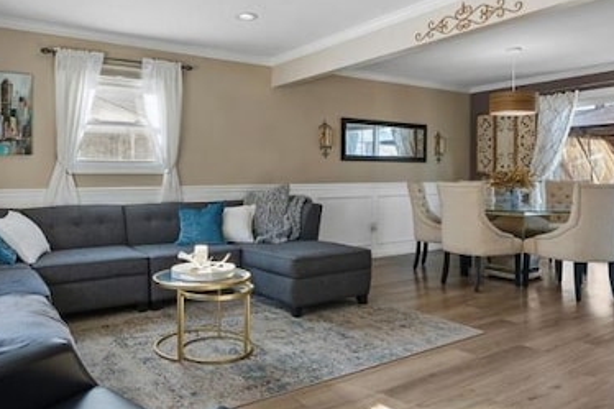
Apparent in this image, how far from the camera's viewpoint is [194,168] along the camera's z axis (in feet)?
17.4

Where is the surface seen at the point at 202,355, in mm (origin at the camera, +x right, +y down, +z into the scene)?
(-621, 892, 3047)

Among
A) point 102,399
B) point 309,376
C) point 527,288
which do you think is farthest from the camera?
point 527,288

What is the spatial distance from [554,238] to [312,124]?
2829mm

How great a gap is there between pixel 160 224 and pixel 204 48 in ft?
6.16

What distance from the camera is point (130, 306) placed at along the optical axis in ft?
13.5

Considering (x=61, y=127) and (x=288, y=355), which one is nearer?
(x=288, y=355)

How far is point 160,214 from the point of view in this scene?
4.74 metres

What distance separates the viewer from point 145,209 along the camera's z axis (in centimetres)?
469

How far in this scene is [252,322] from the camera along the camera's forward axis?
12.2ft

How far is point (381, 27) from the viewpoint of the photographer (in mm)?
4375

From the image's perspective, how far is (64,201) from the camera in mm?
4499

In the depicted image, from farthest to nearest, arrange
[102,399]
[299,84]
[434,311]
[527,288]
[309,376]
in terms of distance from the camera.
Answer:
[299,84], [527,288], [434,311], [309,376], [102,399]

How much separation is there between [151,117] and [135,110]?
171mm

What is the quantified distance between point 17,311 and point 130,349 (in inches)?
38.7

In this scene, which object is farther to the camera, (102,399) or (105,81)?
(105,81)

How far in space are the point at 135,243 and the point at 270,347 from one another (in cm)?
194

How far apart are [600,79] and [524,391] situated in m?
5.08

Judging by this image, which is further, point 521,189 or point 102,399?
point 521,189

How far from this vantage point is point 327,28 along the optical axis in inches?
184

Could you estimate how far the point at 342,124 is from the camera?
6.45 m

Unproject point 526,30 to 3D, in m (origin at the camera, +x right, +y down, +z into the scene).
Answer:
(1.94, -1.56, 4.81)

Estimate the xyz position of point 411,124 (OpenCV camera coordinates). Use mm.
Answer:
(1395, -1094, 7184)
